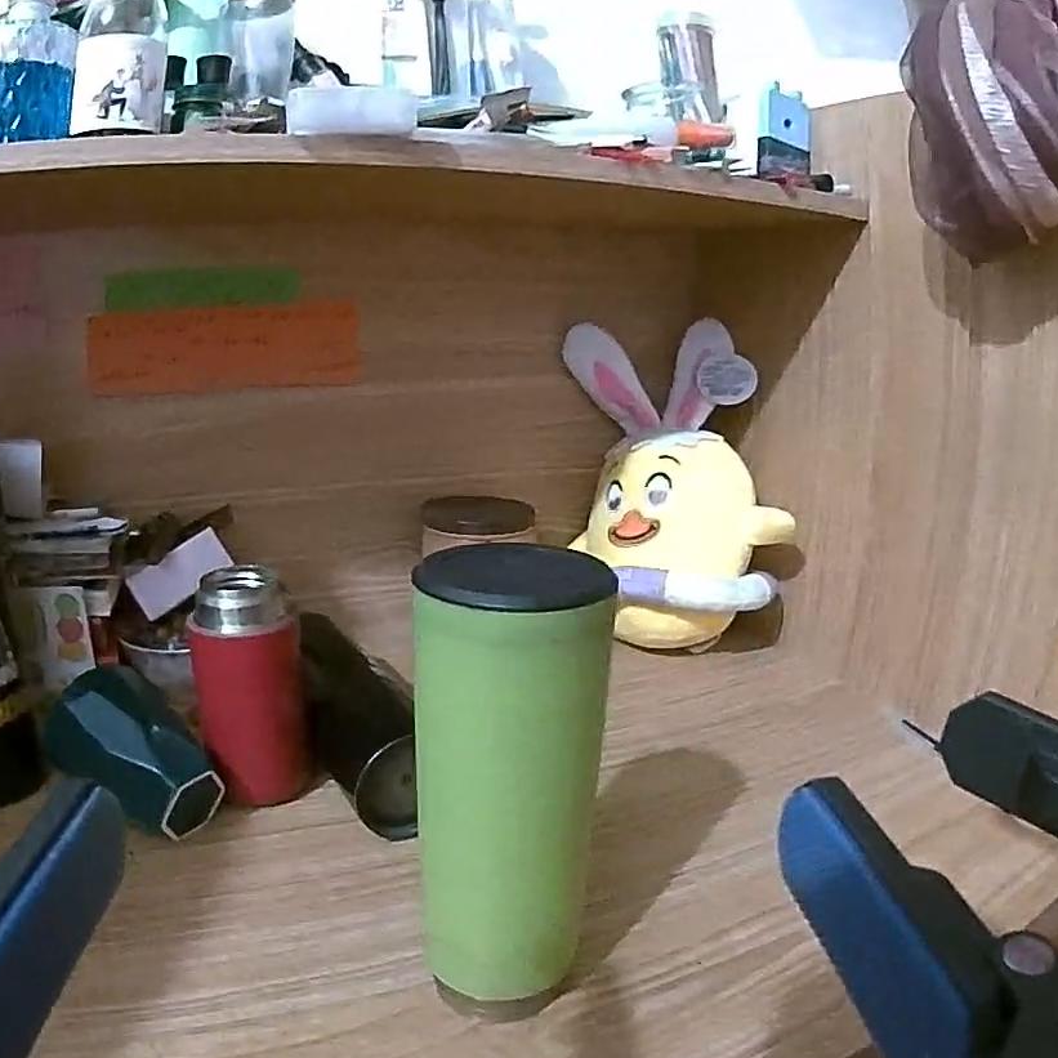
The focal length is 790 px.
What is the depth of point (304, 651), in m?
0.50
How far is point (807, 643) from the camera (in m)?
0.61
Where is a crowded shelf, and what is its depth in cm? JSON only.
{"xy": [272, 173], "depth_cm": 37.7}
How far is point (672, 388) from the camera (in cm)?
72.0
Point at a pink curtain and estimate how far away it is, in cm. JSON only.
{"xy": [1022, 103], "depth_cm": 26.6}
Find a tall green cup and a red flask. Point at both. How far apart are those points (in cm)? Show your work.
Tall green cup: pixel (509, 780), depth ~ 24.2 cm
Red flask: pixel (248, 696), depth ~ 40.3 cm
Offset in the image plane ~ 12.6 cm
Depth offset = 40.3 - 24.2 = 16.1 cm
Distance = sqrt(offset in the image plane**2 + depth offset**2) = sqrt(12.6**2 + 16.1**2) = 20.4 cm
